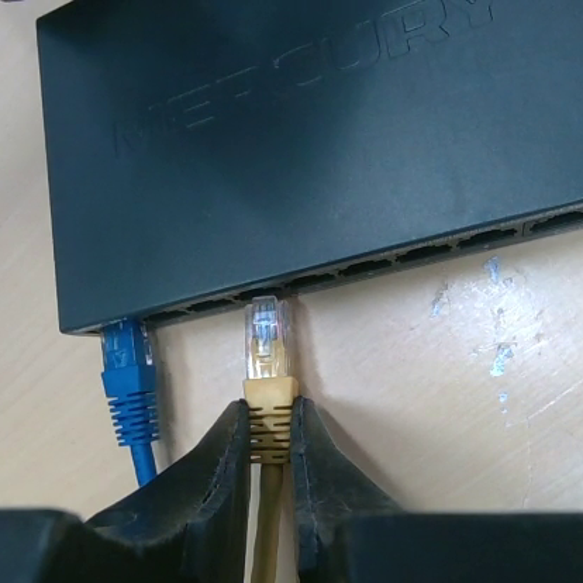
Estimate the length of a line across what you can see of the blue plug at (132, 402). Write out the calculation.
Physical size ≈ 1.3 cm
Opposite edges: (110, 403), (155, 401)
Size in the image = sqrt((155 - 110)^2 + (403 - 401)^2) = 45 px
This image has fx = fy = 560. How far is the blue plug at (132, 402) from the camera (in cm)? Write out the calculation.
Depth = focal length * physical size / size in the image = 560 * 1.3 / 45 = 16.2 cm
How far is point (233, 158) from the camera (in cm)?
13.7
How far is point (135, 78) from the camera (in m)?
0.151
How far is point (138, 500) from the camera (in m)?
0.083
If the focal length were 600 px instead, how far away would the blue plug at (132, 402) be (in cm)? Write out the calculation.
Depth = focal length * physical size / size in the image = 600 * 1.3 / 45 = 17.3 cm
